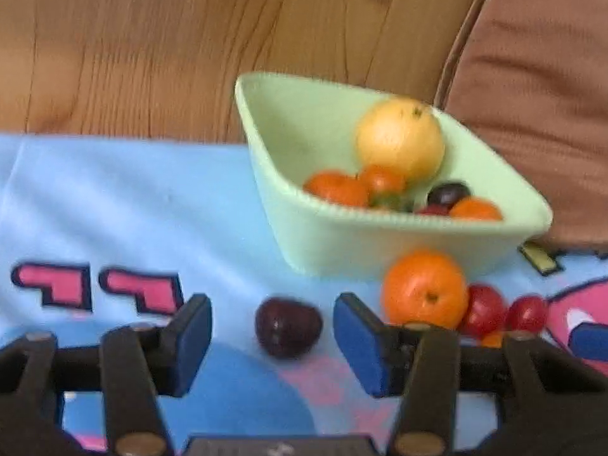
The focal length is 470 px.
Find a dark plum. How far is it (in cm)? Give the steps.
Position in the image: (287, 327)
Opposite edges: (255, 327), (322, 327)
Apparent span = 322 − 255 = 67 px
True span ≈ 2.7 cm
Distance = focal length × true span ÷ apparent span = 470 × 2.7 ÷ 67 = 18.9 cm
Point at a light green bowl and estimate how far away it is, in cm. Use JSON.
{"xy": [298, 121], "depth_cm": 33.7}
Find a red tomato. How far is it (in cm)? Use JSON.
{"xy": [488, 309], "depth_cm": 20.9}
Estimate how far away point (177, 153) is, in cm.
29.9
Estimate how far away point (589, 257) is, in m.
0.315
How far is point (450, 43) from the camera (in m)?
0.383
